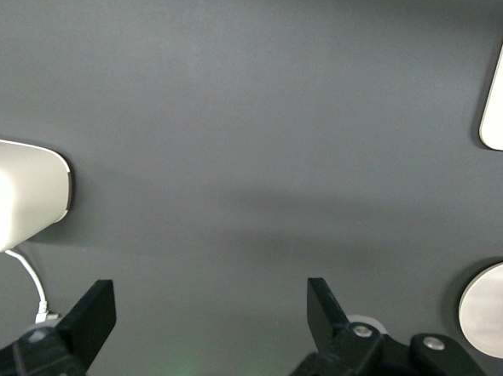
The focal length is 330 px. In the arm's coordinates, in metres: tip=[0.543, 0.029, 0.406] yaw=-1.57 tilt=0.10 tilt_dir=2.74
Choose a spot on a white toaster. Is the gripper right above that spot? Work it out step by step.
White toaster: at (4, 193)
Spot straight below the gripper: (236, 168)
Error right in the image ≈ -0.295 m
Error up in the image ≈ -0.005 m
Image right, in the arm's axes = (cos(yaw), sin(yaw)) = (cos(-1.57), sin(-1.57)) = (0.001, -1.000)
Image up, in the arm's axes = (-sin(yaw), cos(yaw)) = (1.000, 0.001)
Move = error right × image right + error up × image up = -0.295 × (0.001, -1.000) + (-0.005) × (1.000, 0.001) = (-0.005, 0.295) m
Target = tip + move = (0.543, 0.029) + (-0.005, 0.295) = (0.538, 0.324) m
Length of the move = √((-0.005)² + 0.295²) = 0.295 m
Lined up (within 0.02 m)? 0.295 ≥ 0.02, so no
